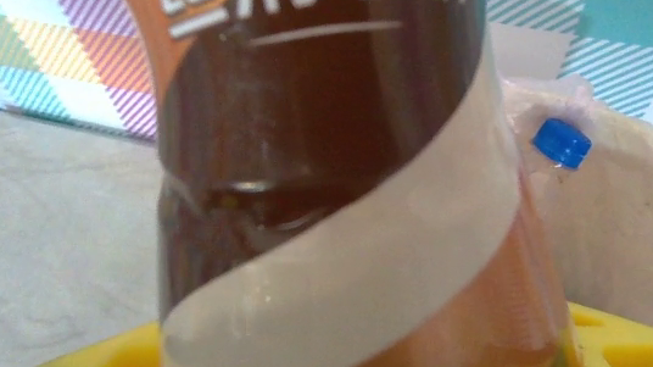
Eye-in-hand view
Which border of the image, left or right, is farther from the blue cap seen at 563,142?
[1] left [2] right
1
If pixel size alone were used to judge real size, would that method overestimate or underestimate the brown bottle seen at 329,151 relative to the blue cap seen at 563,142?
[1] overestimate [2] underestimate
1
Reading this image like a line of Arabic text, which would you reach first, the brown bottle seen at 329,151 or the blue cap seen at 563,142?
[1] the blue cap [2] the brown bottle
1
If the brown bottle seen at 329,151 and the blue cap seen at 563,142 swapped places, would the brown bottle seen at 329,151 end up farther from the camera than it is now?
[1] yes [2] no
1
